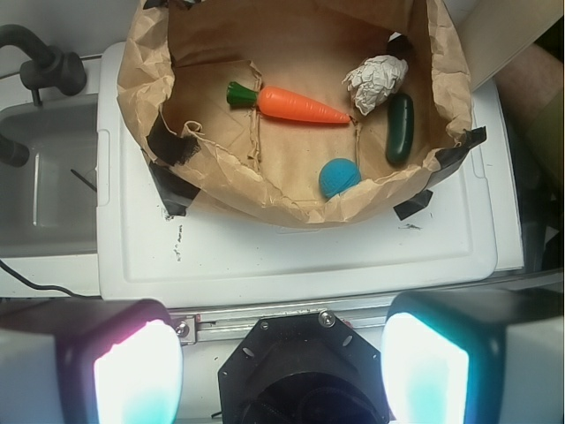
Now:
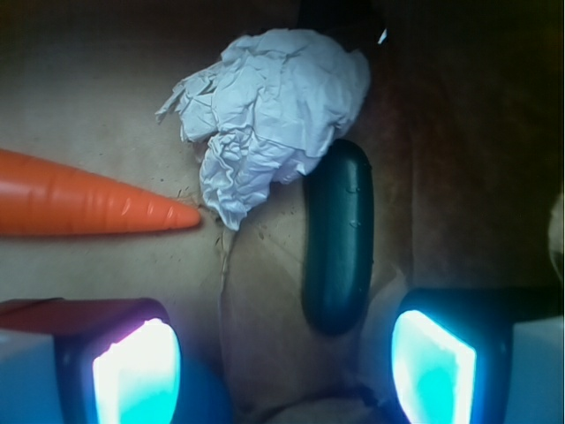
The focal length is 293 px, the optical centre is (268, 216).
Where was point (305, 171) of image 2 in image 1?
[386, 95]
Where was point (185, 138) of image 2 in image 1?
[351, 86]
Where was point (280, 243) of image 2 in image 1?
[377, 133]
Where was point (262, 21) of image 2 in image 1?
[371, 51]
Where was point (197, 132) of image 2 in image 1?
[356, 84]
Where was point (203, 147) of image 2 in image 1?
[355, 90]
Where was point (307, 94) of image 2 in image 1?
[387, 71]
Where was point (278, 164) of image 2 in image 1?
[378, 92]
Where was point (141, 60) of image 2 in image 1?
[327, 68]
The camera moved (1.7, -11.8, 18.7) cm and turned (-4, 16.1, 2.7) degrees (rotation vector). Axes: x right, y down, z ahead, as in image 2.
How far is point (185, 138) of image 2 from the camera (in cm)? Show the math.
Match in image 1: (351, 86)
Lens distortion: small
With the camera's turn undone = (351, 86) rotated by (4, -16.1, -2.7) degrees = (261, 64)
Parallax in x = 261 - 185 = 76 px
Pixels from centre = 261 - 268 = -7 px
Depth = (focal length · move right - pixels from centre · move ahead) / parallax = (293 · 1.7 - (-7) · 18.7) / 76 = (498.1 - (-130.9)) / 76 = 629 / 76 = 8.3 cm
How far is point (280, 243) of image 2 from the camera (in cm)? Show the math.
Match in image 1: (377, 133)
Lens distortion: small
With the camera's turn undone = (377, 133) rotated by (4, -16.1, -2.7) degrees = (287, 113)
Parallax in y = 113 - 243 = -130 px
Pixels from centre = 113 - 216 = -103 px
Depth = (focal length · move down - pixels from centre · move ahead) / parallax = (293 · (-11.8) - (-103) · 18.7) / (-130) = (-3457.4 - (-1926.1)) / (-130) = -1531.3 / (-130) = 11.8 cm
